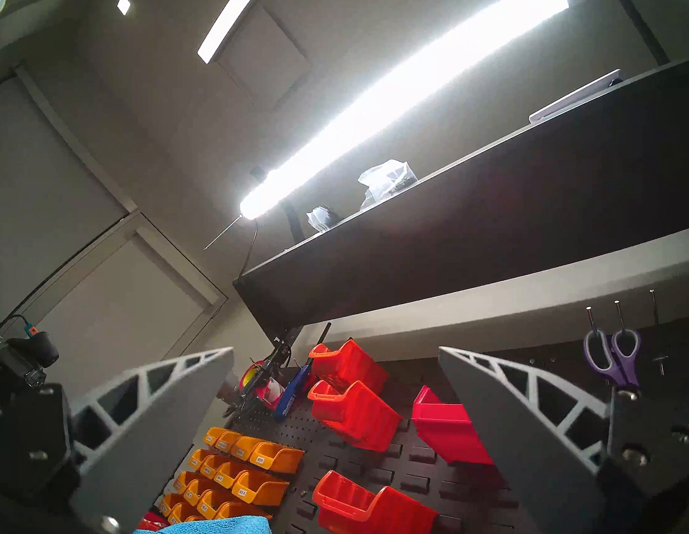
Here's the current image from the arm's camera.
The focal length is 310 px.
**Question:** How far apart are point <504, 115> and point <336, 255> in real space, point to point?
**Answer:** 1.30 m

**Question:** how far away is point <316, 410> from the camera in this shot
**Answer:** 0.53 m

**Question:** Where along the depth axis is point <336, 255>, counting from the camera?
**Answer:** 0.82 m

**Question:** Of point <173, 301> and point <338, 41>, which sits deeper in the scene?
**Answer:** Point <173, 301>

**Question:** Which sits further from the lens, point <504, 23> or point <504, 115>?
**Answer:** Point <504, 115>

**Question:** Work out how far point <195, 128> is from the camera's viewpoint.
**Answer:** 2.33 m

